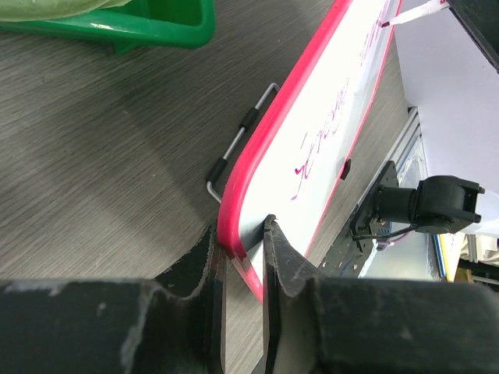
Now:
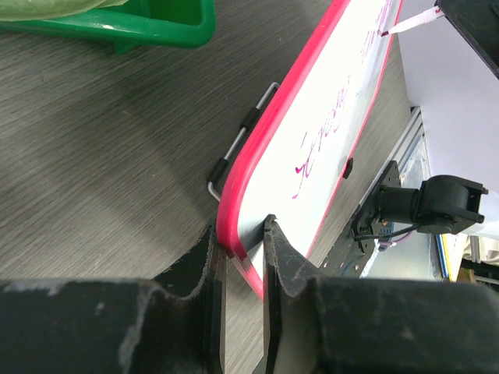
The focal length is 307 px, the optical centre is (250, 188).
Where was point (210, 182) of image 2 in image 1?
[209, 182]
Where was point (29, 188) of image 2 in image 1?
[30, 187]
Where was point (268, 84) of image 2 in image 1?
[267, 85]
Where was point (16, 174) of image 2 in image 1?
[17, 174]
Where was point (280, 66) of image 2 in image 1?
[278, 67]
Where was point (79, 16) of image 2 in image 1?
[81, 17]
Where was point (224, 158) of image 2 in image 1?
[223, 158]
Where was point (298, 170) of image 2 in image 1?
[297, 171]
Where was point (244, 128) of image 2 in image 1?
[243, 128]
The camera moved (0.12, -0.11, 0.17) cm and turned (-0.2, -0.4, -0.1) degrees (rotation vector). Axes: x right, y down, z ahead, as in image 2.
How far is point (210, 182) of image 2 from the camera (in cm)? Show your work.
Same point in image 1: (209, 182)
Lens distortion: small
Without the rotation = (209, 182) rotated by (0.2, 0.4, 0.1) degrees = (211, 181)
Disparity in x = 211 - 210 = 1 px, too small to triangulate
Estimated depth ≈ 28.3 cm
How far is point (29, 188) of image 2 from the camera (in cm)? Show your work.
Same point in image 1: (30, 187)
Lens distortion: small
Without the rotation = (30, 187) rotated by (0.2, 0.4, 0.1) degrees = (33, 186)
Disparity in x = 33 - 29 = 4 px, too small to triangulate
Estimated depth ≈ 18.6 cm
